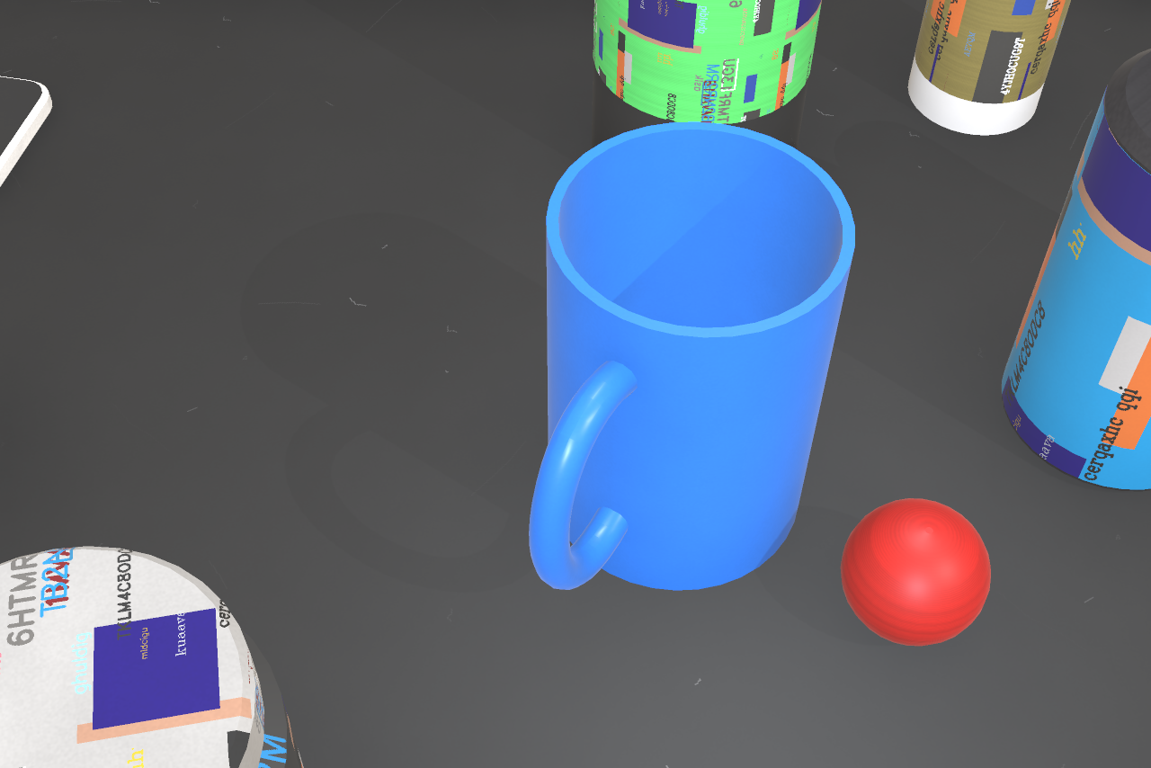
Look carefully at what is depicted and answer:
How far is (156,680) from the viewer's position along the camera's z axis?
269 millimetres

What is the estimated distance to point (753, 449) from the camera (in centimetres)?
37.1

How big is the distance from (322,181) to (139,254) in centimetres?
6.9

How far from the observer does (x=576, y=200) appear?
1.233ft

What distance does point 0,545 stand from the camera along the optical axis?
42.5cm

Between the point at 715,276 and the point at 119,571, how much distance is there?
19.9cm

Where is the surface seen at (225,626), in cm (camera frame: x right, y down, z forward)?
(-6.6, 4.6, 27.6)

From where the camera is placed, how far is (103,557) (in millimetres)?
286

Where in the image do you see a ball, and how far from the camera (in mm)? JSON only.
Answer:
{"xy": [915, 572], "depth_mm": 379}

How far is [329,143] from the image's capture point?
0.539m

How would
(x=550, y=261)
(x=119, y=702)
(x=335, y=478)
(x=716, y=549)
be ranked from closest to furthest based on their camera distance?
1. (x=119, y=702)
2. (x=550, y=261)
3. (x=716, y=549)
4. (x=335, y=478)

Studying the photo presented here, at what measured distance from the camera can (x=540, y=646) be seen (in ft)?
1.328

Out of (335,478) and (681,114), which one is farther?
(681,114)

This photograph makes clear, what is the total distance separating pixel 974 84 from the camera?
528 millimetres

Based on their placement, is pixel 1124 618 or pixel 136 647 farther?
pixel 1124 618

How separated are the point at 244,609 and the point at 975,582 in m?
0.200

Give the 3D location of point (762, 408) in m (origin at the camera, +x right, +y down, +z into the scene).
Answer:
(0.046, 0.006, 0.359)

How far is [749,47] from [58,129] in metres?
0.260
